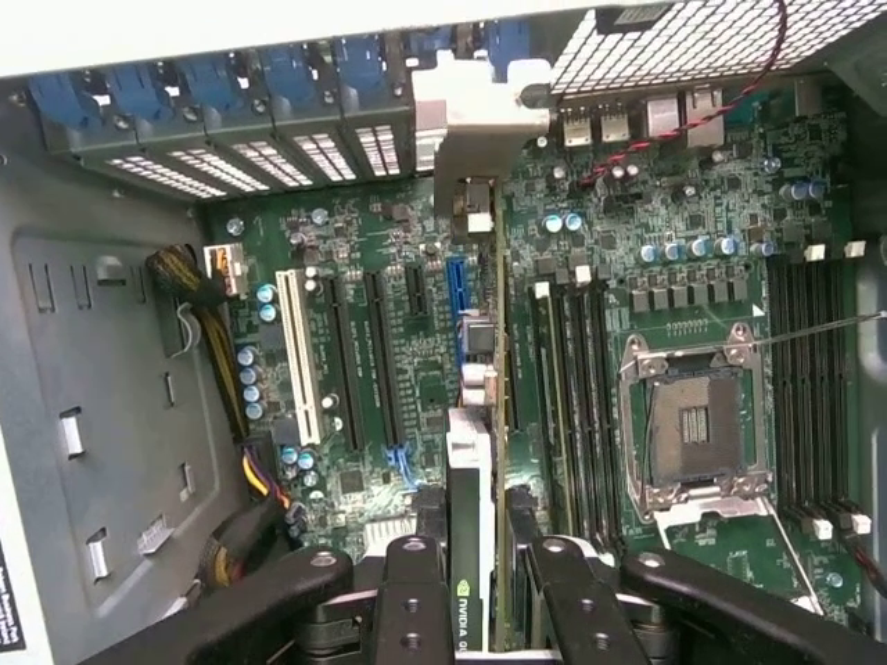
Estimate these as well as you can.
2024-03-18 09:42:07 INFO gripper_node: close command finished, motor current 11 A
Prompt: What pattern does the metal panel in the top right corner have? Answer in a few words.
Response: A grid of small holes

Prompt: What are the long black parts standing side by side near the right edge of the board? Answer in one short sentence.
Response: They are memory slots.

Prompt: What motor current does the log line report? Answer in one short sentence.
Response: The log line reports a motor current of 11 A.

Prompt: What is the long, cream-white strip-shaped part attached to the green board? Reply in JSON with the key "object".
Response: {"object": "expansion slot"}

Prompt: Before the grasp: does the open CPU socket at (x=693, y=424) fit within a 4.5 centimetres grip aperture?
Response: no

